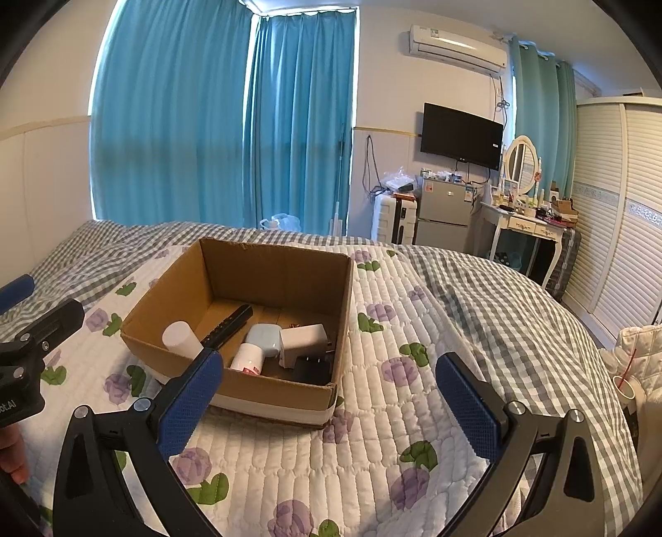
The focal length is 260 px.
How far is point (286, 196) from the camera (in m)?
2.248
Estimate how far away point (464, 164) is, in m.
1.802
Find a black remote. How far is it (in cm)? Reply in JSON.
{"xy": [228, 327], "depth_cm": 32.3}
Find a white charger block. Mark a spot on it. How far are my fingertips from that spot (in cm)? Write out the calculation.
Where the fingertips would meet: at (332, 348), depth ≈ 12.9 cm
White charger block: at (297, 342), depth ≈ 27.5 cm
Ahead = object depth − fingertip depth = 27.5 − 12.9 = 14.6 cm
Right of the fingertips ≈ -3.7 cm
Down from the fingertips ≈ 3.5 cm
Straight-line distance = √(ahead² + right² + down²) = √(14.6² + (-3.7)² + 3.5²) = 15.5 cm
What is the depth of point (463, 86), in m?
1.507
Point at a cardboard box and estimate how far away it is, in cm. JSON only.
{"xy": [288, 284], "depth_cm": 36.3}
